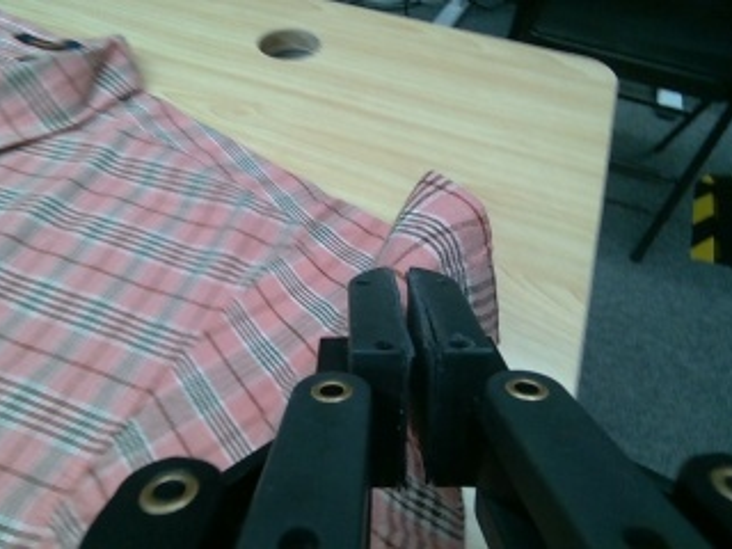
Please tell me the depth of the spot at (662, 330) as seen from the camera. Roughly is fine.
=> Looks like 102 cm.
Which is the more faraway one, the spot at (653, 312) or the spot at (124, 227)?
=> It's the spot at (653, 312).
Tell me the distance from the viewpoint to the spot at (92, 428). Roughly is fine.
=> Roughly 19 cm.
Give the depth of the spot at (410, 113) relative to the camera. Roughly is fine.
=> That's 34 cm.
Any idea how far the spot at (204, 140) is from the spot at (653, 312)? Roughly is fine.
=> The distance is about 103 cm.
Under 19 cm from the camera, the spot at (204, 140)? (Y/N)
=> N
Camera distance of the spot at (552, 232)? Roughly is fine.
=> It's roughly 28 cm from the lens.
